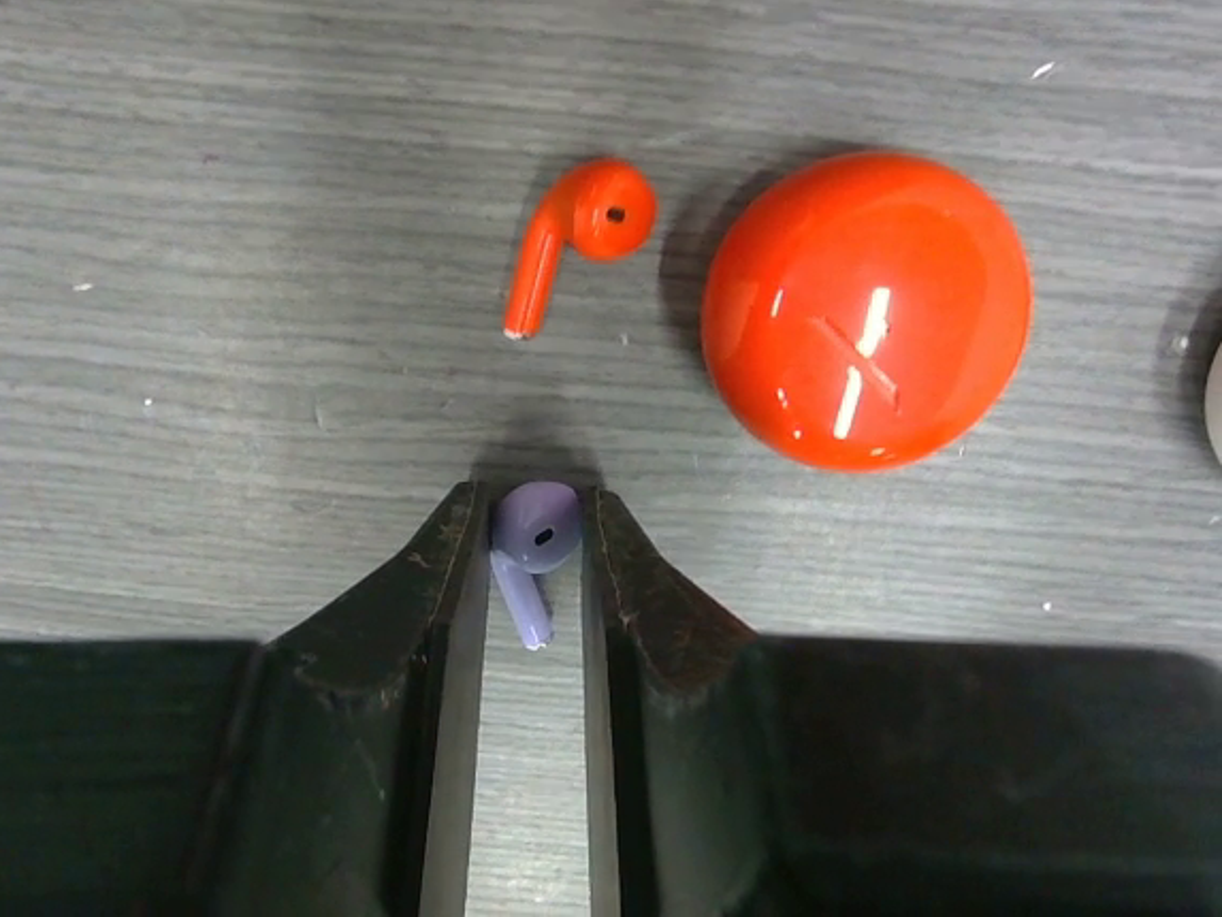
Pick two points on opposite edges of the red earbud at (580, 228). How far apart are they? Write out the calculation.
Actual size: about 2.7 cm
Edge pixels: (511, 287), (643, 175)
Size in pixels = sqrt((643 - 511)^2 + (287 - 175)^2) = 173 px
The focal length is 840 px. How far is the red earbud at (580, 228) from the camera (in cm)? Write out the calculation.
Distance = focal length * actual size / size in pixels = 840 * 2.7 / 173 = 13.1 cm
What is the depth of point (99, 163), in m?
0.13
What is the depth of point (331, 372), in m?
0.14
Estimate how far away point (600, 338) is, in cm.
14.2
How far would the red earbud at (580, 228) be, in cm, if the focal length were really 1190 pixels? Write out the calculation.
Distance = focal length * actual size / size in pixels = 1190 * 2.7 / 173 = 18.6 cm
